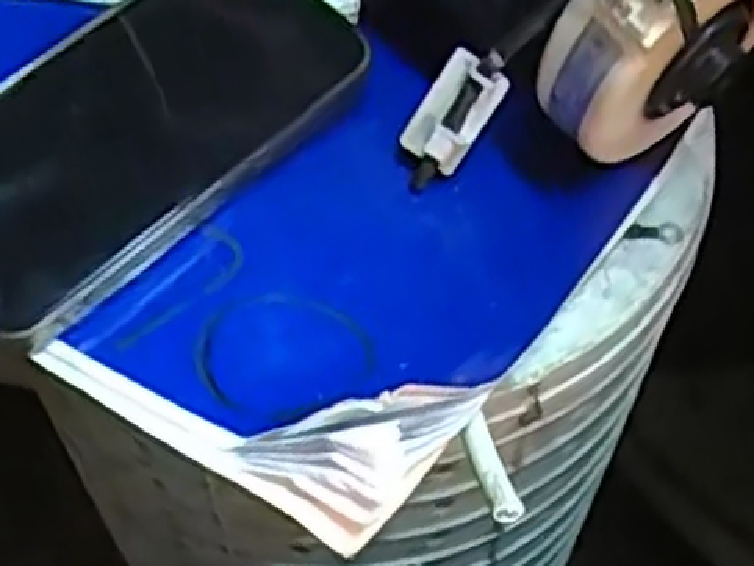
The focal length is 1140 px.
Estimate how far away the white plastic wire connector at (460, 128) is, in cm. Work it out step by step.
Edge pixels: (497, 57), (412, 188)
True span ≈ 5.2 cm
Apparent span = sqrt((497 - 412)^2 + (188 - 57)^2) = 156 px
Depth = focal length * true span / apparent span = 1140 * 5.2 / 156 = 38.0 cm
